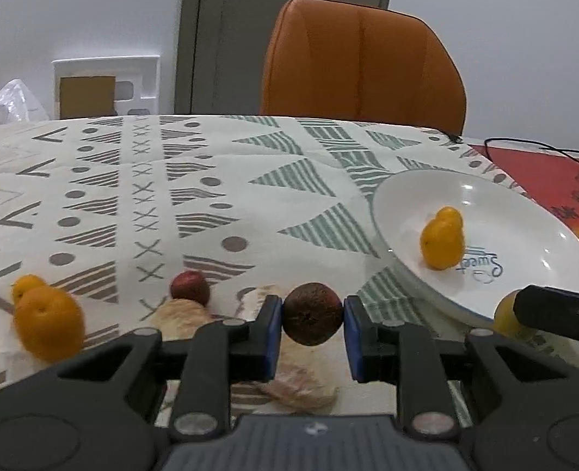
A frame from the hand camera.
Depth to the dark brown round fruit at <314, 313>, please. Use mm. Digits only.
139
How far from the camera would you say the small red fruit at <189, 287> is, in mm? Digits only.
233
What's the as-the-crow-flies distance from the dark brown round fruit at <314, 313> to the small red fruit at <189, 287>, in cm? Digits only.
11.6
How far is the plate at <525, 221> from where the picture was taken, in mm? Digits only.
340
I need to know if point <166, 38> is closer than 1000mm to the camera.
no
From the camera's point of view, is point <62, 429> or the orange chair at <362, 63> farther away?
orange chair at <362, 63>
